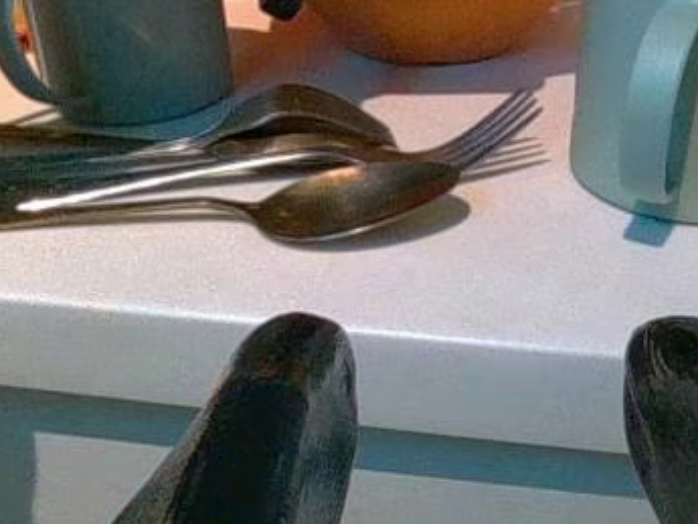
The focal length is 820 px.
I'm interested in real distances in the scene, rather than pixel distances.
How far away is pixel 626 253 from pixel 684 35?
6.3cm

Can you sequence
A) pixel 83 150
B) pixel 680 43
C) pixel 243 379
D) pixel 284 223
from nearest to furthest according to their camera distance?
pixel 243 379, pixel 680 43, pixel 284 223, pixel 83 150

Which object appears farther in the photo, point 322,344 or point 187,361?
point 187,361

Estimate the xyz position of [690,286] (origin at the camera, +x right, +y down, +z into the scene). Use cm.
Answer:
(9.5, 0.7, 21.9)

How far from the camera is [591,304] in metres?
0.22

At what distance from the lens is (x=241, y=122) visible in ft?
0.96

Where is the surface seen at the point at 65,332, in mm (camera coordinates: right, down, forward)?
(-79, 20, 239)

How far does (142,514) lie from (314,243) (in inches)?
7.22

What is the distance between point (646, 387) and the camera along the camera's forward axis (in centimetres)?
9.1

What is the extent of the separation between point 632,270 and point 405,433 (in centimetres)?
8.1

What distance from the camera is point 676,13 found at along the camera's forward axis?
209 millimetres

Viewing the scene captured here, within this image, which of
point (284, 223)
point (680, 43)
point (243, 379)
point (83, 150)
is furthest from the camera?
point (83, 150)

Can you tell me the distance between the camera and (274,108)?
0.29 metres

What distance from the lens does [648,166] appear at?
21.9 centimetres

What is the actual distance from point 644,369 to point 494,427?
5.24 inches

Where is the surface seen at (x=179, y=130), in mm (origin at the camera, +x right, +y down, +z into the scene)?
(-65, -51, 328)

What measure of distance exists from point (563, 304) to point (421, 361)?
4.2 cm

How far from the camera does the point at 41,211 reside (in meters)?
0.27

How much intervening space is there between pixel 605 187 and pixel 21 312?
0.18 metres

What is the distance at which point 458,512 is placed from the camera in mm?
256

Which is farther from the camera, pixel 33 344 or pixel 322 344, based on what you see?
pixel 33 344

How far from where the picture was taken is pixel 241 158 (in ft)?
0.93

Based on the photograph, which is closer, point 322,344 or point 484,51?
point 322,344
